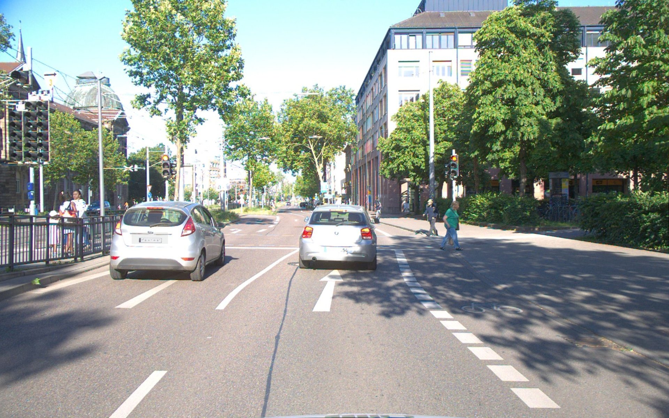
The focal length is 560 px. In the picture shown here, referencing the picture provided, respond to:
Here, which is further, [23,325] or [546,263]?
[546,263]

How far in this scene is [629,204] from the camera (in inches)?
698

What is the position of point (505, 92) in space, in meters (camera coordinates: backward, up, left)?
(-31.85, 6.08, -9.34)

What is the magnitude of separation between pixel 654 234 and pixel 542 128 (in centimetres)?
1096

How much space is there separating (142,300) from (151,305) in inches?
20.7

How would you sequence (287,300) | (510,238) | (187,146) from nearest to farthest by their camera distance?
(287,300) → (510,238) → (187,146)

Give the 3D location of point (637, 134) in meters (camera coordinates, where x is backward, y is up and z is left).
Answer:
(-18.04, 2.16, -9.54)

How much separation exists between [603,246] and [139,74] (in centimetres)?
2020

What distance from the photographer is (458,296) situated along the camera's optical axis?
9.46m

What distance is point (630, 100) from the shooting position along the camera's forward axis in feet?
56.3

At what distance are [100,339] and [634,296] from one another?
7.83m

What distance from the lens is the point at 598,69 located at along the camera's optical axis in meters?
17.9

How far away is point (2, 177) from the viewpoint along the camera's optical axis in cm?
7216

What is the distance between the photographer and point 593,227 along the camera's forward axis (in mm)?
20387

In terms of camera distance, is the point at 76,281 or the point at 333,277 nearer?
the point at 76,281

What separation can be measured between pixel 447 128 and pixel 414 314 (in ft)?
123

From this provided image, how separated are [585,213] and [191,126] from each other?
17.0 metres

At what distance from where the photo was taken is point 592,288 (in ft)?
32.2

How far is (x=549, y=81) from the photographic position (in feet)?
91.4

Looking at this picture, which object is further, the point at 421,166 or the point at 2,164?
the point at 2,164

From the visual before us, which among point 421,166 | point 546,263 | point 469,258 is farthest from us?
point 421,166

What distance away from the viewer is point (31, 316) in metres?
7.37

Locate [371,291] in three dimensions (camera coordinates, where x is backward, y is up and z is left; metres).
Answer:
(-10.07, -1.46, -0.56)
